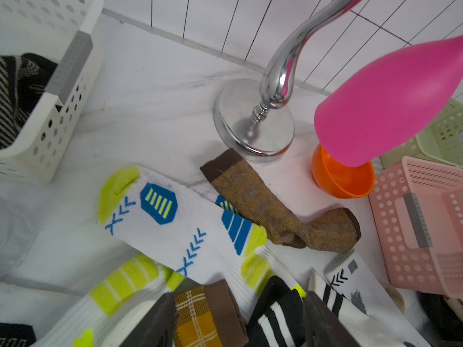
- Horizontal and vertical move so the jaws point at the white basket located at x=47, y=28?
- 24.3 centimetres left / 13.6 centimetres up
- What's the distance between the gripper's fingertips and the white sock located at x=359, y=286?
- 31.0 centimetres
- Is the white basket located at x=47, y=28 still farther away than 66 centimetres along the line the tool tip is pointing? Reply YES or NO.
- NO
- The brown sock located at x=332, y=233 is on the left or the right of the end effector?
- right
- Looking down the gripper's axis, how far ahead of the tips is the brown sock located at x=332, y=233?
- 18.5 centimetres
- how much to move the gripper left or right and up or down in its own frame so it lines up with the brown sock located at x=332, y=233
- 15.3 centimetres right / 11.6 centimetres down
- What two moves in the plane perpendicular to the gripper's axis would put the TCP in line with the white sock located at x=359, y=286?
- 19.5 centimetres right / 18.7 centimetres down
